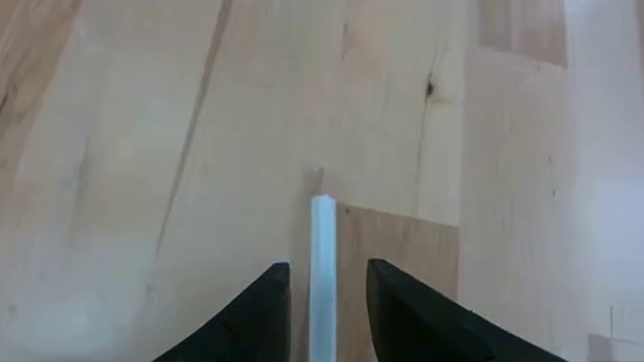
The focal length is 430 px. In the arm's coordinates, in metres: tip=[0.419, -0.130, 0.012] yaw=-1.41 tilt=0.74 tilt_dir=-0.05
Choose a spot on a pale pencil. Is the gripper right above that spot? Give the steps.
Pale pencil: at (322, 321)
Where the gripper would land: (316, 287)
Error right in the image ~ 0.002 m
Error up in the image ~ -0.008 m
Image right, in the arm's axes = (cos(yaw), sin(yaw)) = (cos(-1.41), sin(-1.41)) = (0.160, -0.987)
Image up, in the arm's axes = (-sin(yaw), cos(yaw)) = (0.987, 0.160)
Move = error right * image right + error up * image up = 0.002 * (0.160, -0.987) + (-0.008) * (0.987, 0.160) = (-0.008, -0.003) m
Target = tip + move = (0.419, -0.130) + (-0.008, -0.003) = (0.411, -0.133) m
Distance to move = sqrt((-0.008)**2 + (-0.003)**2) = 0.009 m
Lined up (within 0.02 m)? 0.009 < 0.02, so yes
